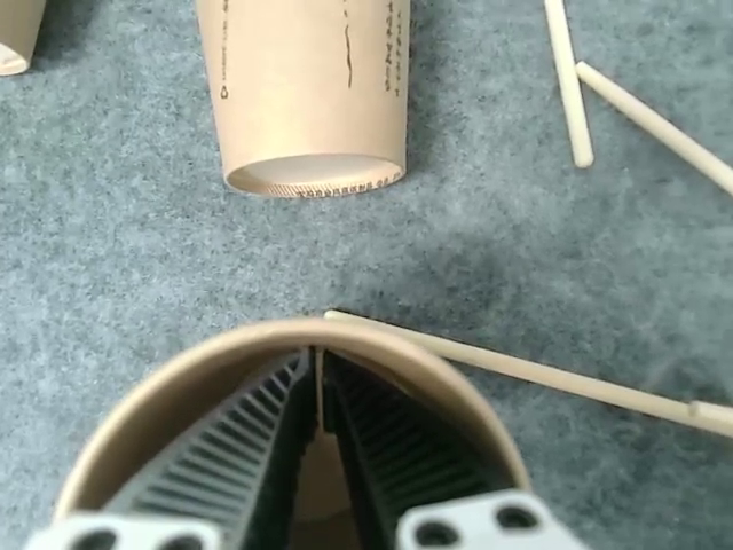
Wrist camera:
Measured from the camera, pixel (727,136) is 16.1 centimetres away.
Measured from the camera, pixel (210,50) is 13.6 centimetres away.
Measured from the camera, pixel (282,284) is 17.4 centimetres away.
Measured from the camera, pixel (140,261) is 18.2 centimetres away.
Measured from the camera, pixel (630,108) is 16.3 centimetres away.
